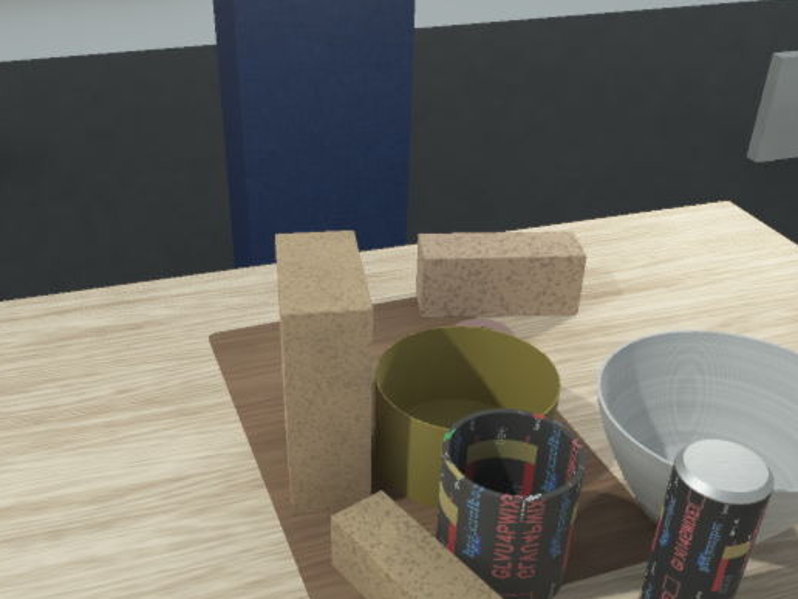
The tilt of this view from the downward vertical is 60 deg.
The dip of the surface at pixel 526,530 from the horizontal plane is 90 deg.
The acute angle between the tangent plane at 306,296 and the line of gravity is 90 deg.
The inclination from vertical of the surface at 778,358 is 13 deg.
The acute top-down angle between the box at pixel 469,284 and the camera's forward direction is 85 deg.
